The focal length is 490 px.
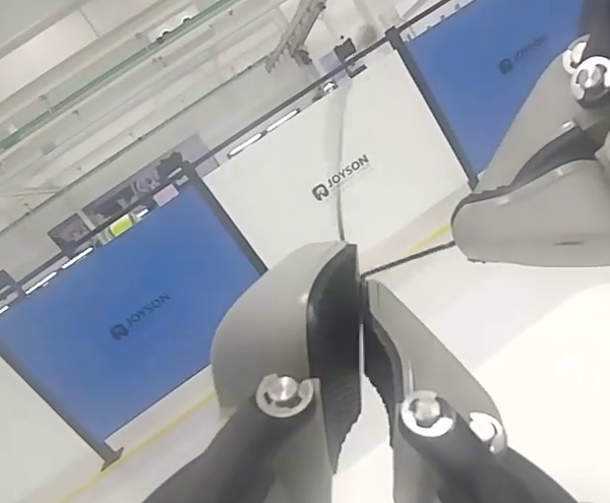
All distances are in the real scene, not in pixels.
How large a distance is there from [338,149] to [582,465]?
110.66 inches

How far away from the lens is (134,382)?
3.077 metres

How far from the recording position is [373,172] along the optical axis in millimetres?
3105

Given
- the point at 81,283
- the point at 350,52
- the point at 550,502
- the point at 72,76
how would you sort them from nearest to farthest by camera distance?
the point at 550,502
the point at 81,283
the point at 350,52
the point at 72,76

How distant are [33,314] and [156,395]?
0.845 m

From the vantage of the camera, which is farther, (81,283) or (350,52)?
(350,52)

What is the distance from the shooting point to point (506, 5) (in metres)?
3.008

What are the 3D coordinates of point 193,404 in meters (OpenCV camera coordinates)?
(-0.687, 0.949, 3.034)

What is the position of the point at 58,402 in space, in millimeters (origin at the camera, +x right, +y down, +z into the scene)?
(-1485, 914, 3018)

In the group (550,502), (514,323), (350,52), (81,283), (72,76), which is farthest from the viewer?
(72,76)

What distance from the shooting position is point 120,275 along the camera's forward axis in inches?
116.19

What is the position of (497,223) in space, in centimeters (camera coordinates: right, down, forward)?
(5.1, -0.8, 12.5)

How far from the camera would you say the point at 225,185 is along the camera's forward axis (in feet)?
9.750

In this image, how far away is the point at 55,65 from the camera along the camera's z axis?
474.0cm

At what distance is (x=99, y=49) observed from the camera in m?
4.774

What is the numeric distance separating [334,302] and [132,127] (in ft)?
17.662

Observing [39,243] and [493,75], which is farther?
[39,243]

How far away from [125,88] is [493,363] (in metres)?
5.169

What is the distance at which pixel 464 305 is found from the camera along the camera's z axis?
2119mm

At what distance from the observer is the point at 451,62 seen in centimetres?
303.1

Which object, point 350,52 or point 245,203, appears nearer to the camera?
point 245,203

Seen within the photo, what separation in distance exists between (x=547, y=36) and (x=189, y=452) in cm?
332.2

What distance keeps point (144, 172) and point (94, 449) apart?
9.048 feet
